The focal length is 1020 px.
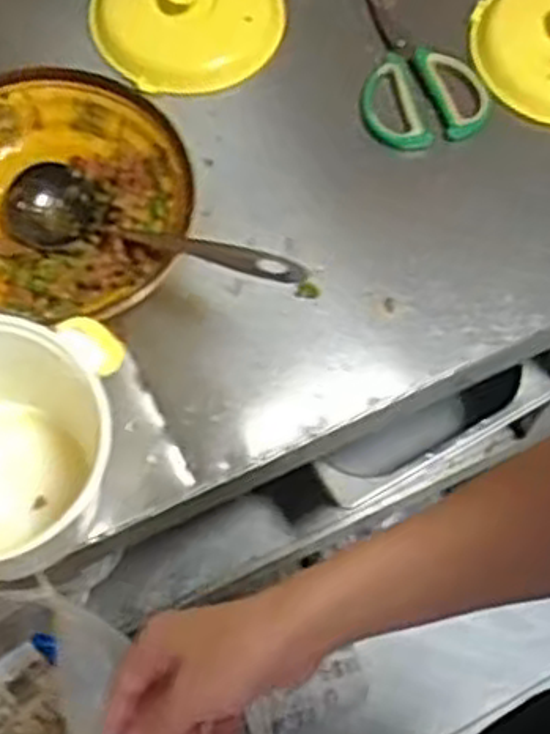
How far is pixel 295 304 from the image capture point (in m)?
0.84

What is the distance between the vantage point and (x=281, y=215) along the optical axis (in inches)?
34.25

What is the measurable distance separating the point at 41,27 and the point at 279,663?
31.50 inches

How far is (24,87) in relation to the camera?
83.2 cm

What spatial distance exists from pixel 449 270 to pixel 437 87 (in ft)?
0.60

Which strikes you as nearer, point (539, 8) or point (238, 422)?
point (238, 422)

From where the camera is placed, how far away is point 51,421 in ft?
2.52

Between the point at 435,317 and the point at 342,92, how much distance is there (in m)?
0.28

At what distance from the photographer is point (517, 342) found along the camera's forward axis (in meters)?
0.85

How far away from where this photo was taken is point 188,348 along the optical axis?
0.82m

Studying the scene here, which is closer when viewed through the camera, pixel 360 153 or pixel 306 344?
pixel 306 344

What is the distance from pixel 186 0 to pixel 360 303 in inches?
12.41

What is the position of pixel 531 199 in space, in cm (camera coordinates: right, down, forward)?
(22.0, -14.2, 89.4)

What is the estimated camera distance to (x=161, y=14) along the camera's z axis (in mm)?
917

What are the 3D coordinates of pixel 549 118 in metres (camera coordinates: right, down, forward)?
(0.243, -0.218, 0.932)

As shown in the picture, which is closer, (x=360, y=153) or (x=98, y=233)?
(x=98, y=233)

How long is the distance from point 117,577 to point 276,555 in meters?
0.18

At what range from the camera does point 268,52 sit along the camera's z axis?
0.96 metres

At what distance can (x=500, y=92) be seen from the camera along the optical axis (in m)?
0.95

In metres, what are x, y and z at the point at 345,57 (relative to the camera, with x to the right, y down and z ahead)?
(0.068, -0.296, 1.012)

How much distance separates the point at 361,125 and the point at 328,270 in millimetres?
156
